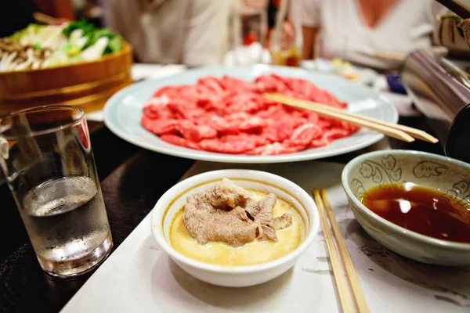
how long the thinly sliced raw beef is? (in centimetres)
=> The span of the thinly sliced raw beef along its longest direction is 26.8 cm.
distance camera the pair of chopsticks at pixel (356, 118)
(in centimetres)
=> The pair of chopsticks at pixel (356, 118) appears at a camera distance of 43.7 cm.
